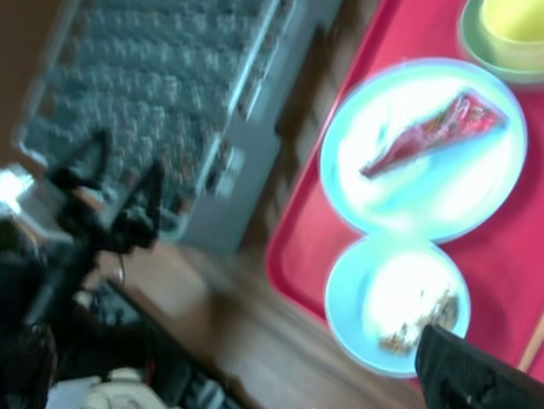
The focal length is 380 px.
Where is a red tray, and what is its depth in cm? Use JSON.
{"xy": [510, 256], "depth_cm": 32.7}
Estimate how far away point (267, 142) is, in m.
0.469
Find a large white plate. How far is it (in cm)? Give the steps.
Position in the image: (429, 200)
Endpoints: (327, 134), (523, 161)
Apparent size = √((523 − 327)² + (161 − 134)²) = 198 px
Actual size ≈ 18.3 cm
Depth = focal length × actual size ÷ apparent size = 380 × 18.3 ÷ 198 = 35.1 cm
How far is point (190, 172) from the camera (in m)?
0.445
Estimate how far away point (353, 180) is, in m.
0.419
